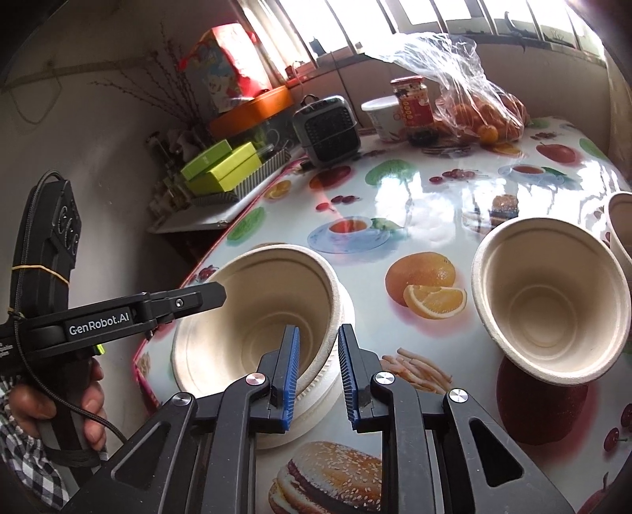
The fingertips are 6.5 centimetres off the work surface.
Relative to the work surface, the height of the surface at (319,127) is 8.9 centimetres.
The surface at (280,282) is 5.9 centimetres above the work surface.
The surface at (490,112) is 5.5 centimetres above the work surface.
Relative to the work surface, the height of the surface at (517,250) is 3.0 centimetres.
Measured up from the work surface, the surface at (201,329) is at 6.6 centimetres.
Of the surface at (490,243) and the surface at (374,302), the surface at (374,302) is lower.
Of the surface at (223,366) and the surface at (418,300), the surface at (418,300) is lower.
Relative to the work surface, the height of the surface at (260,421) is 10.6 centimetres.
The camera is 17.2 centimetres above the work surface.
